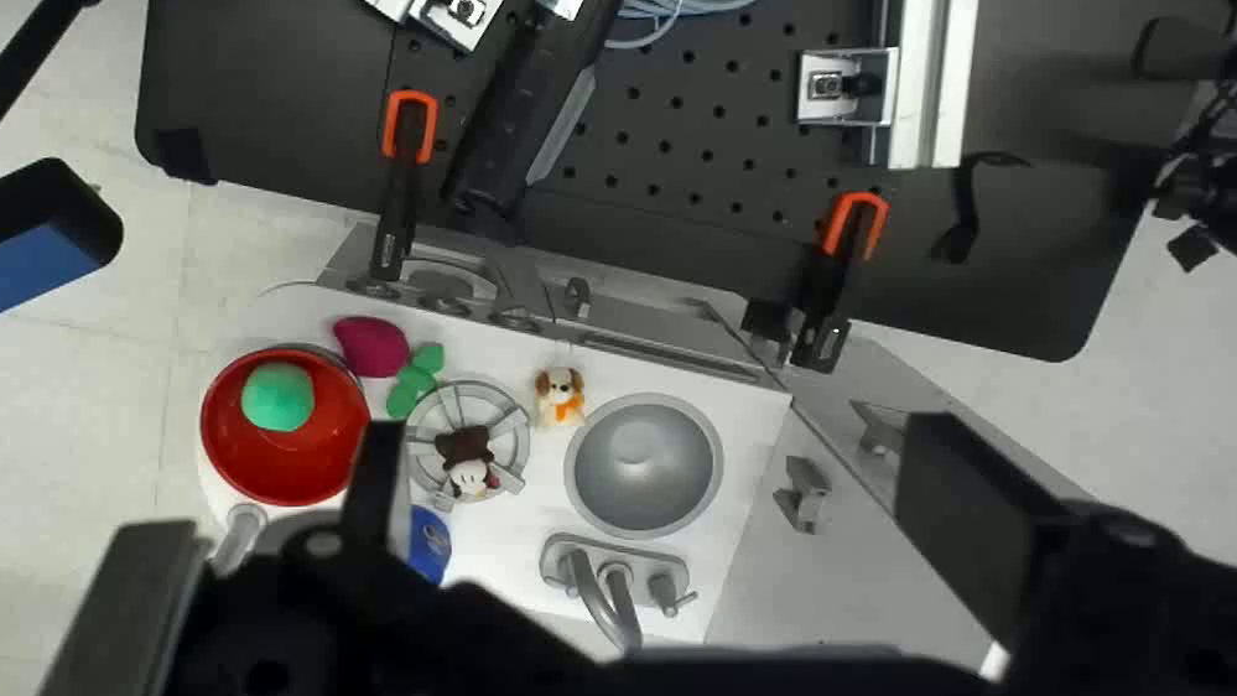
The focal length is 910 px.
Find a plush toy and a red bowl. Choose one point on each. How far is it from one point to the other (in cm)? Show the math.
Plush toy: at (460, 445), depth ≈ 91.1 cm
Red bowl: at (282, 466), depth ≈ 92.6 cm
Offset across the image ≈ 18.2 cm
Depth offset = 92.6 - 91.1 = 1.5 cm
Straight-line distance = √(offset across the image² + depth offset²) = √(18.2² + 1.5²) = 18.3 cm
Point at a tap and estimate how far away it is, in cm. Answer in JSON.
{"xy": [597, 600], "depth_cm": 91.2}
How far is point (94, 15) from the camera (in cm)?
124.6
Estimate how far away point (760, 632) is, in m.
0.890
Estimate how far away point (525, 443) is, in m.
0.934
